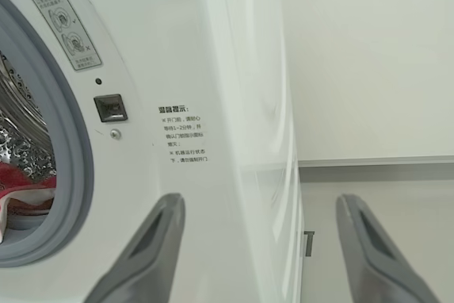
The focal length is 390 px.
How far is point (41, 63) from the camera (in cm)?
25.8
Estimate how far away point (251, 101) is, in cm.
30.9
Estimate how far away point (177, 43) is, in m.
0.226
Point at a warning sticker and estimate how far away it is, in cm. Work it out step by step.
Location: (184, 128)
Edge pixels: (179, 105), (187, 162)
Span in the image = sqrt((187 - 179)**2 + (162 - 105)**2) = 58 px
True span ~ 3.9 cm
Depth = focal length * true span / span in the image = 390 * 3.9 / 58 = 26.2 cm
